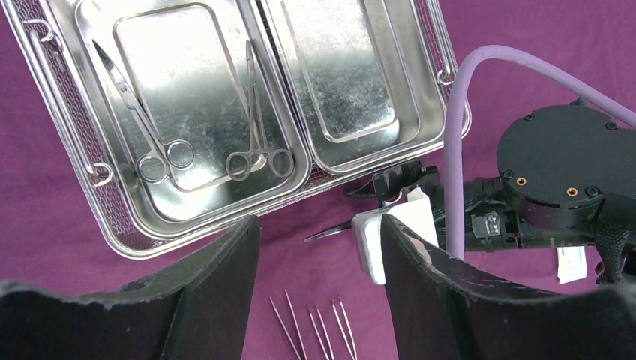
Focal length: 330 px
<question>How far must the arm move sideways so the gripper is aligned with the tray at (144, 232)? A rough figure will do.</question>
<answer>left 140 mm</answer>
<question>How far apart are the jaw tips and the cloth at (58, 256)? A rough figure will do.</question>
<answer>about 276 mm</answer>
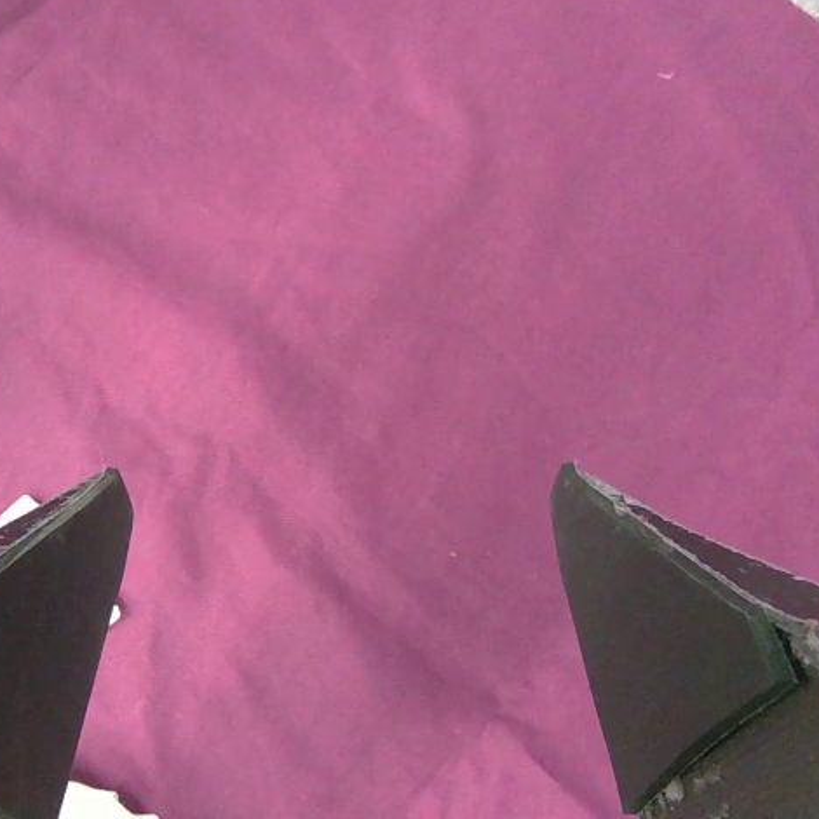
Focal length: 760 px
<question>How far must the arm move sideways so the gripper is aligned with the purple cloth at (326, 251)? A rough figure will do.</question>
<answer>left 6 mm</answer>
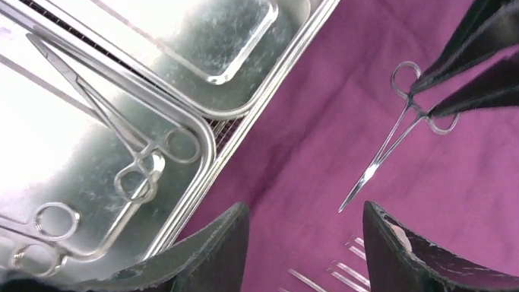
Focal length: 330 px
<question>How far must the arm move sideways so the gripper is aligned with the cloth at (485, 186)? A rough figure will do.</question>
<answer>right 183 mm</answer>
